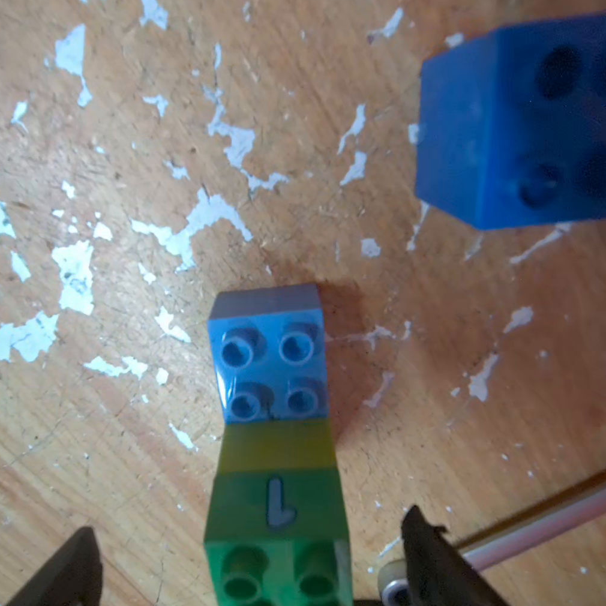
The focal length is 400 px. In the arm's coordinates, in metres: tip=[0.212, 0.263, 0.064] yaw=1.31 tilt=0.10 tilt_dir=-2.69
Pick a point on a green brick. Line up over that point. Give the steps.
Green brick: at (275, 525)
Going straight down, the gripper lands at: (257, 550)
Gap right in the picture ≈ 0.003 m
Gap up in the picture ≈ 0.011 m
Picture right, in the arm's axes = (cos(yaw), sin(yaw)) = (cos(1.31), sin(1.31)) = (0.258, 0.966)
Picture up, in the arm's axes = (-sin(yaw), cos(yaw)) = (-0.966, 0.258)
Move = gap right * picture right + gap up * picture up = 0.003 * (0.258, 0.966) + 0.011 * (-0.966, 0.258) = (-0.010, 0.006) m
Target = tip + move = (0.212, 0.263) + (-0.010, 0.006) = (0.202, 0.269) m
Length of the move = sqrt((-0.010)^2 + 0.006^2) = 0.012 m
Lined up before the move (within 0.02 m)? 0.012 < 0.02, so yes
